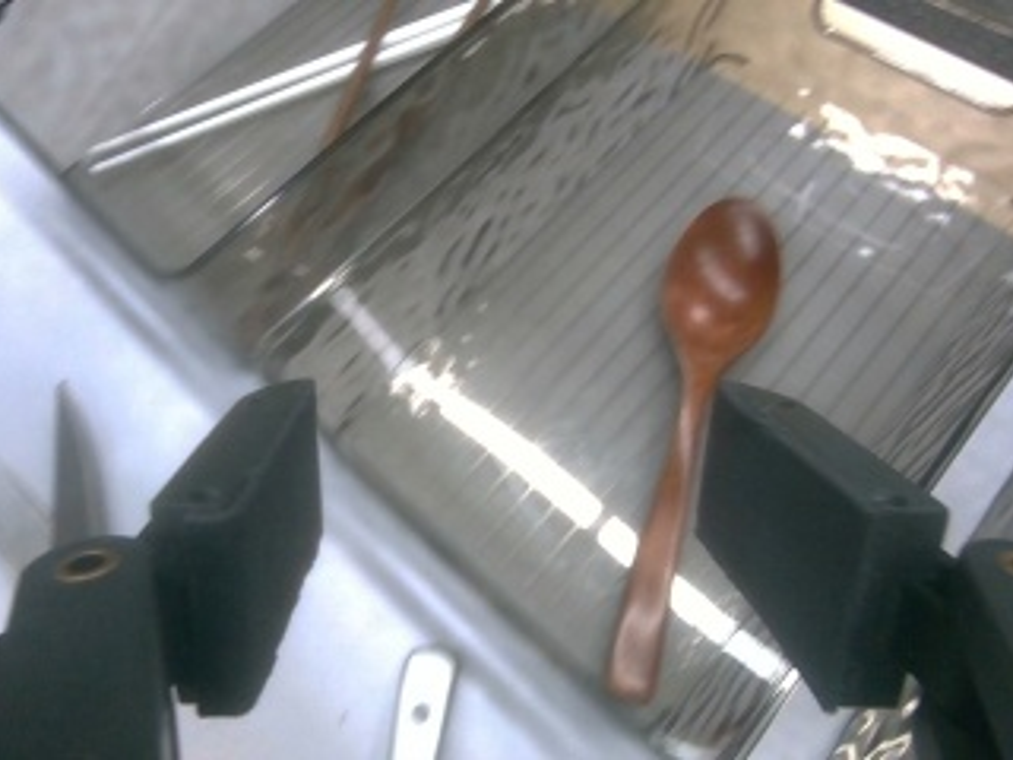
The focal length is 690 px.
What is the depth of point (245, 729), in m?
0.23
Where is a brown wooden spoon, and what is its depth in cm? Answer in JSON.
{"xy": [723, 277], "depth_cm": 25.0}
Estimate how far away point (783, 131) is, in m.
0.29
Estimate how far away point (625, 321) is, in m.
0.27
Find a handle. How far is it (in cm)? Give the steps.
Position in the image: (644, 615)
Edge pixels: (628, 697), (691, 374)
Apparent size = sqrt((691 - 628)^2 + (697 - 374)^2) = 329 px
Physical size ≈ 10.9 cm
Depth = focal length * physical size / apparent size = 690 * 10.9 / 329 = 22.9 cm
